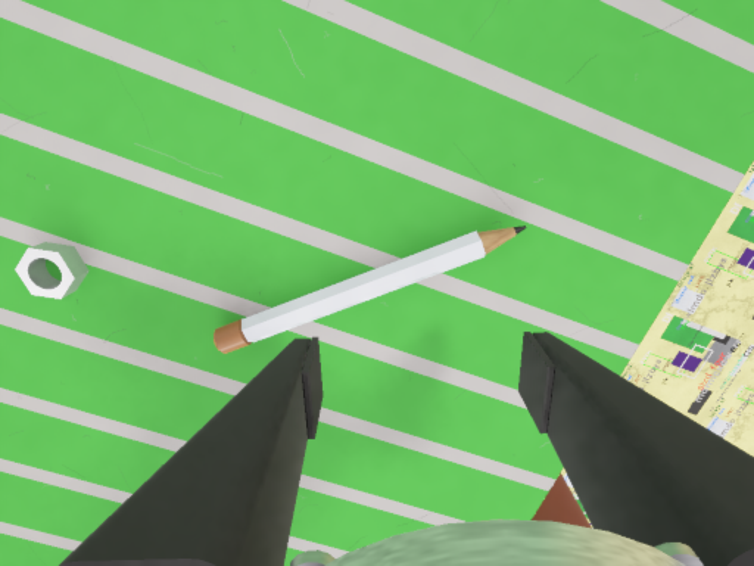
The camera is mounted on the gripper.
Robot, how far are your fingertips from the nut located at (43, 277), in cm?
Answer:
about 13.0 cm
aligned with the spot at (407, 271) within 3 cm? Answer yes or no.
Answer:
yes
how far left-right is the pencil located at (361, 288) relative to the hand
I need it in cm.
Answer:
left by 1.6 cm
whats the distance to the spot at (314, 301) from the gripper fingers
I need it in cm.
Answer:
about 4.9 cm
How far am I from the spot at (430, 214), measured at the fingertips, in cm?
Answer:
about 5.5 cm
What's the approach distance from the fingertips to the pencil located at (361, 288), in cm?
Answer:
about 3.6 cm
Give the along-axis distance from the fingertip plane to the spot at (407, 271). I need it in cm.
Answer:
about 3.7 cm
